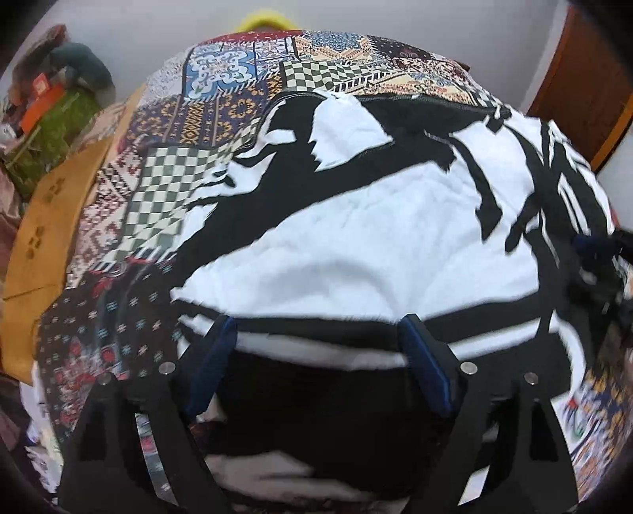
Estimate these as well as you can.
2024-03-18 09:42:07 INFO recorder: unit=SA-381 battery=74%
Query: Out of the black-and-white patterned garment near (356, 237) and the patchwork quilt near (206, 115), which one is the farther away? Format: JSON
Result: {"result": "patchwork quilt"}
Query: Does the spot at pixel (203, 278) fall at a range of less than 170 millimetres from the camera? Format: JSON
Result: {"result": true}
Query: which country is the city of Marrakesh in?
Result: Morocco
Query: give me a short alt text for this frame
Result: Gripper above black-and-white cloth on patchwork bedding
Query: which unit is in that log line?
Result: SA-381
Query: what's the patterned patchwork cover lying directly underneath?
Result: A black-and-white piece of fabric
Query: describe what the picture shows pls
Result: A wrist-camera view shows dark gripper fingers over a crumpled black-and-white cloth on a colorful patchwork cover, with clutter at the left and a brown door-like panel at the upper right.
